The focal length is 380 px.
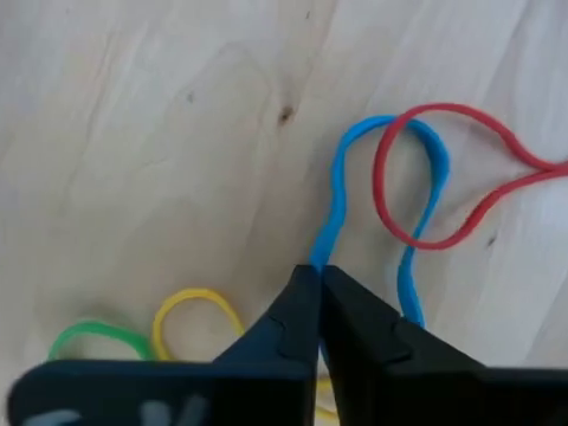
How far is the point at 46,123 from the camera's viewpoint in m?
0.08

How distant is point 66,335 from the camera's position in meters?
0.09

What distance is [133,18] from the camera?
0.08m

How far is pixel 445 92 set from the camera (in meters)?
0.09

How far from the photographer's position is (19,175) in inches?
3.34

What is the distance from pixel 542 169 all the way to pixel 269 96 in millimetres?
72

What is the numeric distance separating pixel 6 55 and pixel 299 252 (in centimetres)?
7.9

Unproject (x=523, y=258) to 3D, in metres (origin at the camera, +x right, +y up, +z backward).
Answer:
(0.064, -0.012, -0.103)

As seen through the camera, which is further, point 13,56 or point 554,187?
point 554,187

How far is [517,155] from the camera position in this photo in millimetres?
98

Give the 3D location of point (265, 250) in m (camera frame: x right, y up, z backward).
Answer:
(-0.005, -0.009, -0.094)

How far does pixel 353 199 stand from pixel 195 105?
0.142 ft

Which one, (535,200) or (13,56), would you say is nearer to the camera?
(13,56)

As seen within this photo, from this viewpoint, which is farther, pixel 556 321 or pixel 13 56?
pixel 556 321

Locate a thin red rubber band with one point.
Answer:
[505, 149]

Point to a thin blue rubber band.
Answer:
(337, 202)

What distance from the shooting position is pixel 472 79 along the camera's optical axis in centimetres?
9.4

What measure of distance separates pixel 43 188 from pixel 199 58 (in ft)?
0.15

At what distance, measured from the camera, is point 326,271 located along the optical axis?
0.10 metres
